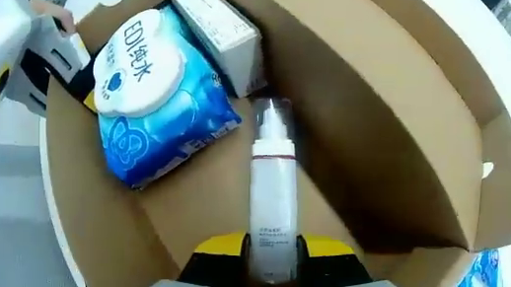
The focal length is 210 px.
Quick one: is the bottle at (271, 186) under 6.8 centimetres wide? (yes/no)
Yes

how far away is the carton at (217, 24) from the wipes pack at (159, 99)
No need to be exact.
6 centimetres

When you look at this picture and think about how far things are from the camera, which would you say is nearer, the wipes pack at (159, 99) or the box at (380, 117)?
The box

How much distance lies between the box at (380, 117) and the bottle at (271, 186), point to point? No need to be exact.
7 centimetres

